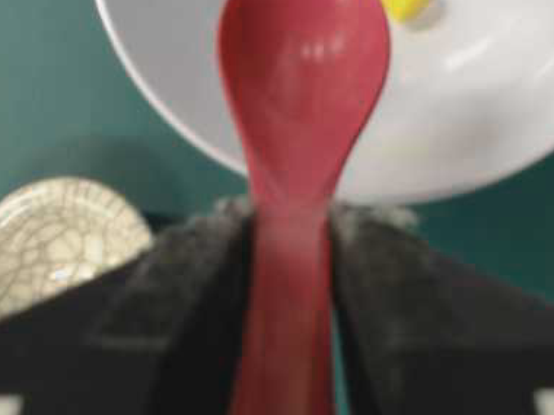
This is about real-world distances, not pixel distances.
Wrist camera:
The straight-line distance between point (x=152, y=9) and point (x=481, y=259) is 127 mm.
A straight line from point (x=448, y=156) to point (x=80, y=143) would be 125 mm long.
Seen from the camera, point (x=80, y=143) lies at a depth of 311 mm.
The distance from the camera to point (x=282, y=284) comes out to 162 mm.
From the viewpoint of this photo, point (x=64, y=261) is 296 mm away.
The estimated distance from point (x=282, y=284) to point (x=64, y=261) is 149 mm.
